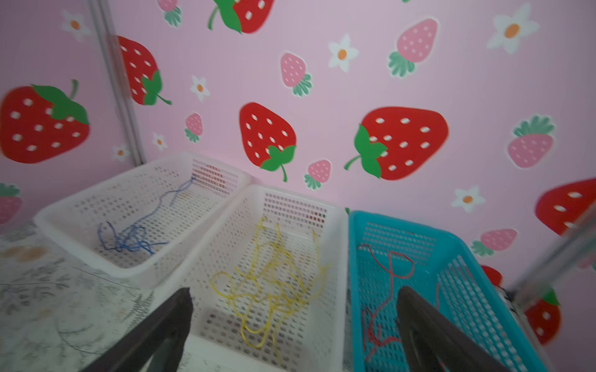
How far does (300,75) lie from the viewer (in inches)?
19.08

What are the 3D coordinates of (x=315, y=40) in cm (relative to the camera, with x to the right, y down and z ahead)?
(4.5, -28.0, 44.3)

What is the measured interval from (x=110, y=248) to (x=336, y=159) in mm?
549

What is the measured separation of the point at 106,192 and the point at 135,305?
25.1cm

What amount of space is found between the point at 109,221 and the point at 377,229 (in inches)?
24.97

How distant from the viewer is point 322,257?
1.641 ft

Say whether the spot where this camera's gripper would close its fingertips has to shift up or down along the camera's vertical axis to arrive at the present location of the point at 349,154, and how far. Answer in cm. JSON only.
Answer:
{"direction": "up", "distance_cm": 11.1}

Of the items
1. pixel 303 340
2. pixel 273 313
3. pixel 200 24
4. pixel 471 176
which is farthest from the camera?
pixel 200 24

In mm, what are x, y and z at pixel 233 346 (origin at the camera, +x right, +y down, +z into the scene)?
(-100, 253, 339)

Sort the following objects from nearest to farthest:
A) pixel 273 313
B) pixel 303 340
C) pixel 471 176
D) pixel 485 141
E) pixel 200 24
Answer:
pixel 303 340 < pixel 273 313 < pixel 485 141 < pixel 471 176 < pixel 200 24

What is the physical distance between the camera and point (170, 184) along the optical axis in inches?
24.17

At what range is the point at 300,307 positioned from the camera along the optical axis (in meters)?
0.403

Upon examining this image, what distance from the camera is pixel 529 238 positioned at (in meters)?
0.467

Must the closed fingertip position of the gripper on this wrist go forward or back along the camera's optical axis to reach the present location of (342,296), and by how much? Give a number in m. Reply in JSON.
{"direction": "forward", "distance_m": 0.232}

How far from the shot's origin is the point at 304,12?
429 millimetres

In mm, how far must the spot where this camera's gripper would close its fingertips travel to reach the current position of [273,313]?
349

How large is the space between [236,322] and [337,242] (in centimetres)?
23.9

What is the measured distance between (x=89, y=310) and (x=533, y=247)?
0.906 m

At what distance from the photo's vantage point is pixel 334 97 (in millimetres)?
480

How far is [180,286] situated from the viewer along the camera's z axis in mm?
320

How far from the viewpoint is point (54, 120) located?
0.535 m

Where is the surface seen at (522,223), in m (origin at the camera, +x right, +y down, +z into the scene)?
(0.503, 0.087, 0.458)

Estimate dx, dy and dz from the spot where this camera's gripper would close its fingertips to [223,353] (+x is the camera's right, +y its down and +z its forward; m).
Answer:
(-0.083, 0.143, 0.154)

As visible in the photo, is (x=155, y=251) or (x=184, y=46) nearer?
(x=155, y=251)

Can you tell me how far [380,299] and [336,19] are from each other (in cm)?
54.9

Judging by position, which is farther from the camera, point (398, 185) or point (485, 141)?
point (398, 185)

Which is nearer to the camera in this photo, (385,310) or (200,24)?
(385,310)
